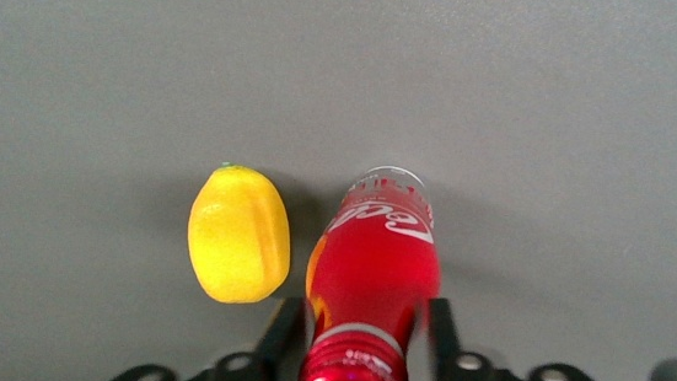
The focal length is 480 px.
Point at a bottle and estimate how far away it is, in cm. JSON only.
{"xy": [374, 271], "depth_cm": 14.6}
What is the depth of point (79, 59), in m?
0.270
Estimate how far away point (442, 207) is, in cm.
28.0
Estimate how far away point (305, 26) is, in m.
0.264
